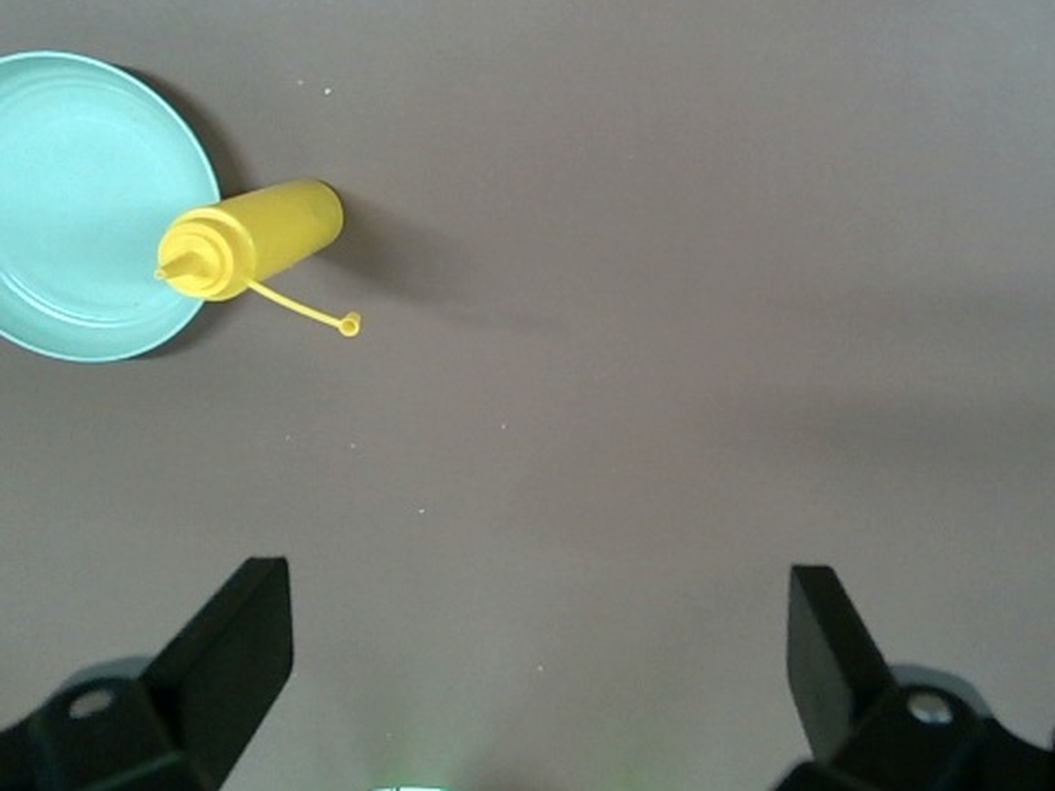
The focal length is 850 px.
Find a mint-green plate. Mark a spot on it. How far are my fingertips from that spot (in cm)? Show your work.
Where the fingertips would meet: at (547, 583), depth ≈ 16.4 cm
Mint-green plate: at (58, 170), depth ≈ 55.1 cm
Forward = object depth − fingertip depth = 55.1 − 16.4 = 38.7 cm
Right of the fingertips ≈ -34.6 cm
Down from the fingertips ≈ -12.8 cm
Distance = √(forward² + right² + down²) = √(38.7² + (-34.6)² + (-12.8)²) = 53.5 cm
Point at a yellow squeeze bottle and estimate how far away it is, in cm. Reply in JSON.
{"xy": [218, 249], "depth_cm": 41.0}
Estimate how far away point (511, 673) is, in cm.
62.9
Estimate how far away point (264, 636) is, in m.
0.139
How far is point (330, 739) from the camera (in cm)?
64.9
